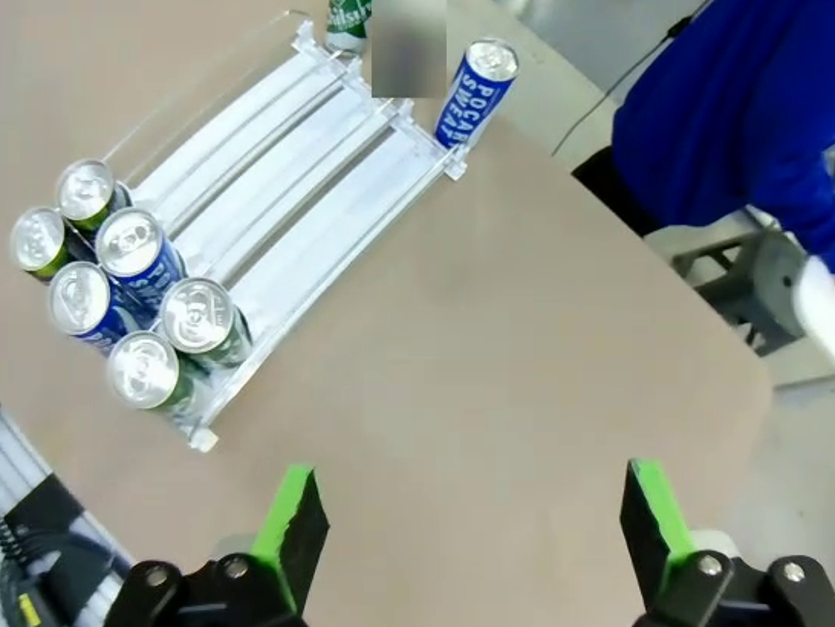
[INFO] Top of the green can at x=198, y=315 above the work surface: 5.6 in
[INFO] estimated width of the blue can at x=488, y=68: 1.8 in
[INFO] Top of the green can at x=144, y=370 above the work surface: 5.6 in
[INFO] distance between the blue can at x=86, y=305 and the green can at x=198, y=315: 3.3 in
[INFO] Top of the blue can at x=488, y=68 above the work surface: 5.1 in
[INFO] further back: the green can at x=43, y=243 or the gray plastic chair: the gray plastic chair
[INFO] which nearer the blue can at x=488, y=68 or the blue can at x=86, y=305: the blue can at x=86, y=305
